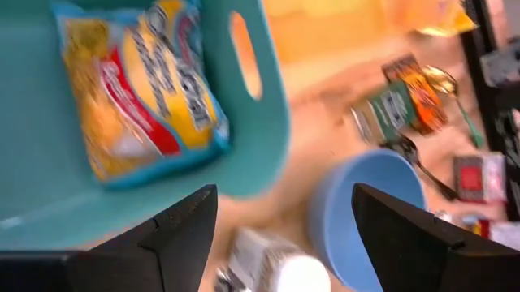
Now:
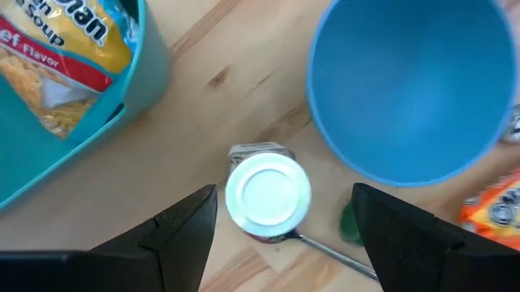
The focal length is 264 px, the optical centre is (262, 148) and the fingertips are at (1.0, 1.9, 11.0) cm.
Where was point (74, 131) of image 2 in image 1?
[115, 178]
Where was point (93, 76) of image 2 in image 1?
[169, 145]
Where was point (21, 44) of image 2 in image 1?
[127, 101]
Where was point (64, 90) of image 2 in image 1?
[138, 147]
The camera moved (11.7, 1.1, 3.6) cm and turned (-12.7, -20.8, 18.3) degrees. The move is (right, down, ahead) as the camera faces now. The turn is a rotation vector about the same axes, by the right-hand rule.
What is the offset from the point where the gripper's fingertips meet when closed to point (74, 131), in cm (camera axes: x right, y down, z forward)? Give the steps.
Same point in image 1: (115, 178)
Lens distortion: small
With the camera's turn undone = (115, 178) rotated by (12.7, 20.8, -18.3) degrees = (229, 145)
Disparity in x = 229 - 74 = 155 px
Pixels from centre = 229 - 262 = -33 px
Depth = (focal length * move right - pixels from centre * move ahead) / disparity = (264 * 11.7 - (-33) * 3.6) / 155 = (3088.8 - (-118.8)) / 155 = 3207.6 / 155 = 20.7 cm
Right of the camera ≈ -14.9 cm
Down from the camera ≈ -1.3 cm
From the fingertips = (right, down, depth) - fingertips = (-14.9, -1.3, 20.7) - (1.0, 1.9, 11.0) = (-15.9, -3.2, 9.7) cm
Would the fingertips close on that exact spot? no
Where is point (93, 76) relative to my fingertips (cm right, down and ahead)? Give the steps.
Same point in image 1: (169, 145)
Lens distortion: small
With the camera's turn undone = (169, 145) rotated by (12.7, 20.8, -18.3) degrees = (261, 101)
Disparity in x = 261 - 93 = 168 px
Pixels from centre = 261 - 262 = -1 px
Depth = (focal length * move right - pixels from centre * move ahead) / disparity = (264 * 11.7 - (-1) * 3.6) / 168 = (3088.8 - (-3.6)) / 168 = 3092.4 / 168 = 18.4 cm
Right of the camera = (x - centre x) * depth / focal length = (93 - 262) * 18.4 / 264 = -11.8 cm
Down from the camera = (y - centre y) * depth / focal length = (76 - 148) * 18.4 / 264 = -5.0 cm
From the fingertips = (right, down, depth) - fingertips = (-11.8, -5.0, 18.4) - (1.0, 1.9, 11.0) = (-12.8, -6.9, 7.4) cm
Would the fingertips close on that exact spot? no
